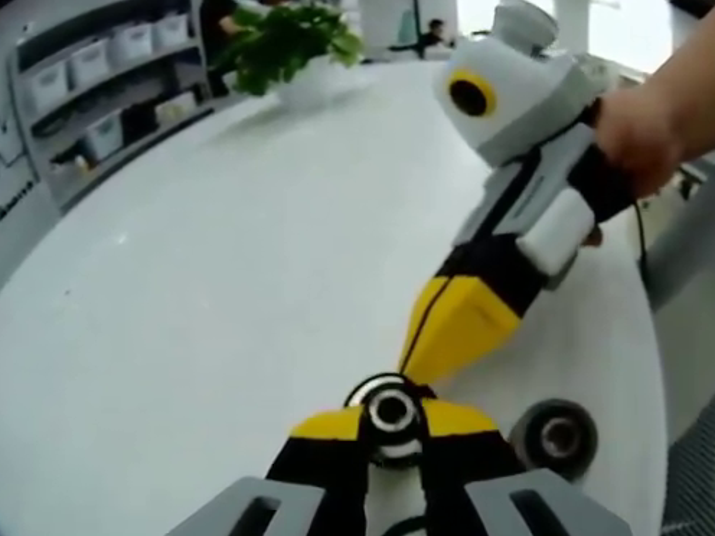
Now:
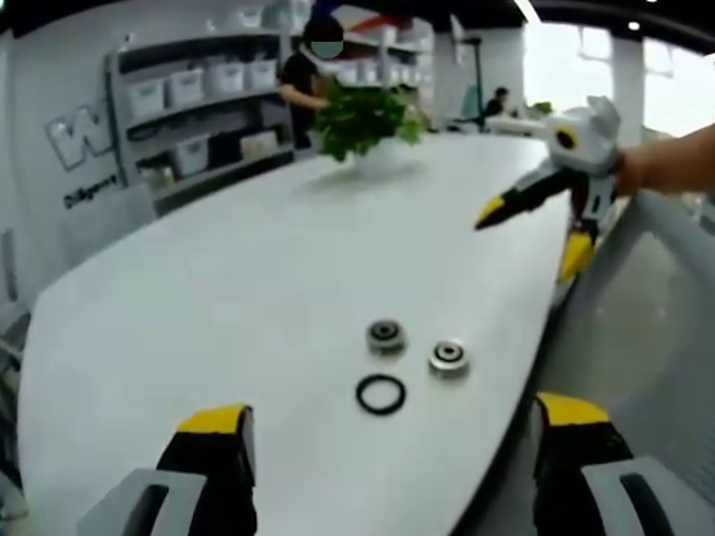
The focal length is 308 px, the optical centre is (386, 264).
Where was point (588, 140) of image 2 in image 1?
moved
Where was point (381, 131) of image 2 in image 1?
[309, 50]
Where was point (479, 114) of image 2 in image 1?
[417, 41]
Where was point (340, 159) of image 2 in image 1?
[262, 93]
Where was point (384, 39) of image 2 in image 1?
out of view
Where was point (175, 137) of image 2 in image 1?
[84, 122]
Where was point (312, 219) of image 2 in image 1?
[223, 173]
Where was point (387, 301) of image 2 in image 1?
[368, 308]
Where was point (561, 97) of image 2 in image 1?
hidden
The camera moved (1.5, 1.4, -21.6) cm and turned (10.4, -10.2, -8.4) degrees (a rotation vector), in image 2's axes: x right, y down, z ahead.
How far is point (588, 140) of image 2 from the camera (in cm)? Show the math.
Same point in image 1: it moved, so can't triangulate
Estimated depth ≈ 23.4 cm
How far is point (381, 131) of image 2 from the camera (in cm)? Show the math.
Same point in image 1: (309, 50)
Lens distortion: too large to triangulate
Estimated depth ≈ 84.5 cm
